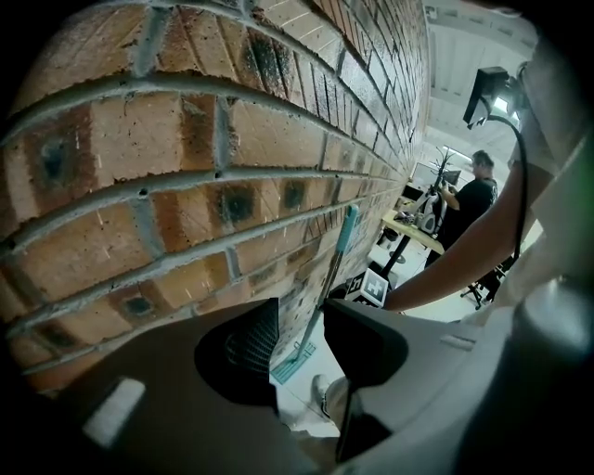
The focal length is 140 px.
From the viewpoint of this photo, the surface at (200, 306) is 5.2 inches away.
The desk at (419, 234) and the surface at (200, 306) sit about 58.4 inches from each other.
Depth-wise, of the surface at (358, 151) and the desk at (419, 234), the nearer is the surface at (358, 151).
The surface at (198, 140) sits 2.7 inches from the camera.
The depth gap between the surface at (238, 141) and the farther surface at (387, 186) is 22.3 inches.
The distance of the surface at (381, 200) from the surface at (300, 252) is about 26.5 inches.
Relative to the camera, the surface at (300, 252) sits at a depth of 9.9 inches.
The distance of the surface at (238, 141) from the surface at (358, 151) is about 9.0 inches.
